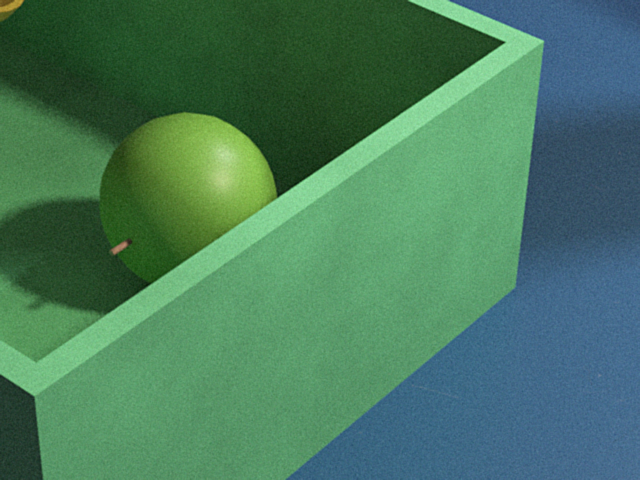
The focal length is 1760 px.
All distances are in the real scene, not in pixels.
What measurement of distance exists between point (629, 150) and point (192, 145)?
0.773 feet

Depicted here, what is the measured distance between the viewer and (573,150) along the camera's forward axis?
81.6cm

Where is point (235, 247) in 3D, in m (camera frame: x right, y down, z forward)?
(-0.027, 0.002, 0.558)

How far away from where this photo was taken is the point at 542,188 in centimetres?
79.2

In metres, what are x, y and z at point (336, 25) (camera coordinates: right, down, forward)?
(0.007, -0.088, 0.717)

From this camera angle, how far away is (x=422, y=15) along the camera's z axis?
683 millimetres

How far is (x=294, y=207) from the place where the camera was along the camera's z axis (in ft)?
1.889

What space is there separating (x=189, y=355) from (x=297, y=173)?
232 mm

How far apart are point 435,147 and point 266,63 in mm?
149

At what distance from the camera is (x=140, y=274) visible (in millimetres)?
705

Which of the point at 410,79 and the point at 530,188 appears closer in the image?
the point at 410,79

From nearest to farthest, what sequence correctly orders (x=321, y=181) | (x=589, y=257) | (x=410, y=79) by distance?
(x=321, y=181)
(x=410, y=79)
(x=589, y=257)

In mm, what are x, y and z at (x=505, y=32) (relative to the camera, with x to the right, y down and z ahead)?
(70, -79, 666)

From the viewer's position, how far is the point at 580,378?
691mm

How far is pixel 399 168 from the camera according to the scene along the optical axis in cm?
61.5

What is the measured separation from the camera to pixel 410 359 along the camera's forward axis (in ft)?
2.248

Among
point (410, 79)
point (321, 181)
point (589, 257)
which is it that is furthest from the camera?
point (589, 257)

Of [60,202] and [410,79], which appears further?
[60,202]

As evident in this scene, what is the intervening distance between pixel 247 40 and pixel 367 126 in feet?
0.225

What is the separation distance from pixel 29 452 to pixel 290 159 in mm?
284

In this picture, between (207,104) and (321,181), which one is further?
(207,104)

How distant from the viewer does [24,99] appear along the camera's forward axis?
0.834 m

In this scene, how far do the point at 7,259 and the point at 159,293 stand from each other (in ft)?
0.706
